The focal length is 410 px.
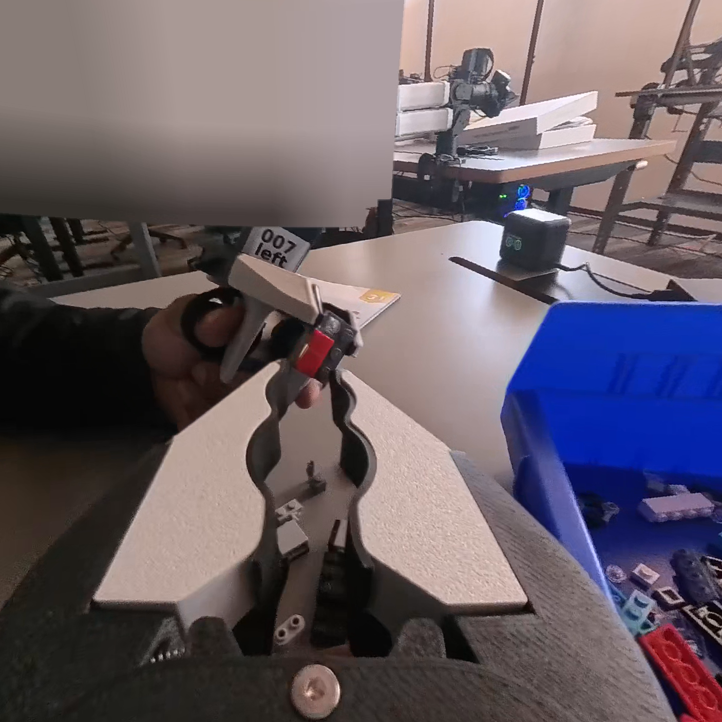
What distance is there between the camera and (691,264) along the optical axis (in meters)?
2.909

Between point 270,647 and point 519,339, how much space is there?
13.66 inches

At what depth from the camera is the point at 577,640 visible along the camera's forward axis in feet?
0.196

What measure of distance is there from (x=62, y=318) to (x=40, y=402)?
0.067 m

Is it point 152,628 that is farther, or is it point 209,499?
point 209,499

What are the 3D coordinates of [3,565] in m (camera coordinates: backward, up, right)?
(-0.198, -0.115, -0.200)

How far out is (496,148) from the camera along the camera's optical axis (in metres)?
1.528

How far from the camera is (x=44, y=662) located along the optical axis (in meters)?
0.047

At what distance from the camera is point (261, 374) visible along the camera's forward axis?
0.396 feet

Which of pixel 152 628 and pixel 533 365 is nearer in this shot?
pixel 152 628

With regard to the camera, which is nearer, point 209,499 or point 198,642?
point 198,642

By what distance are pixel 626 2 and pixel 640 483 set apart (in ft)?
14.194

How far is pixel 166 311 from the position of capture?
0.246 metres

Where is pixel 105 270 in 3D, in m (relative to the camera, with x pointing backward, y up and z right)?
(-3.182, 0.698, -2.050)

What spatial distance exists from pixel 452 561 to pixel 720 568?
0.710 feet

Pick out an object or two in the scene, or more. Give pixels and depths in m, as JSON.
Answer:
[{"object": "booklet", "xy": [373, 301], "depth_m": 0.503}]

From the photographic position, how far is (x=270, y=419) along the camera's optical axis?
101 millimetres

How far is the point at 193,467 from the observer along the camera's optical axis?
0.274ft
